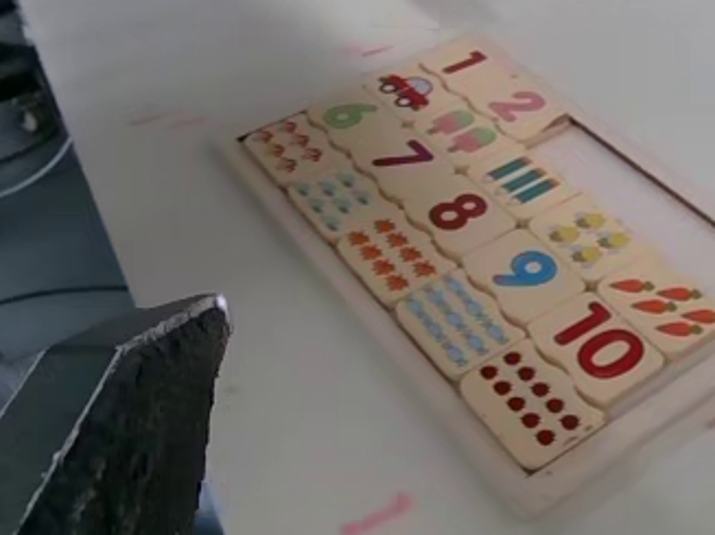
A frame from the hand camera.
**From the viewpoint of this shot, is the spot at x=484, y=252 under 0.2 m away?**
no

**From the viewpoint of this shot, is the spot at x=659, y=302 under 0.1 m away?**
no

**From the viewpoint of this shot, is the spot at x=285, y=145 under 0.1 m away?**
no

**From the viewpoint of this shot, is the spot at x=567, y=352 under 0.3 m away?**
yes

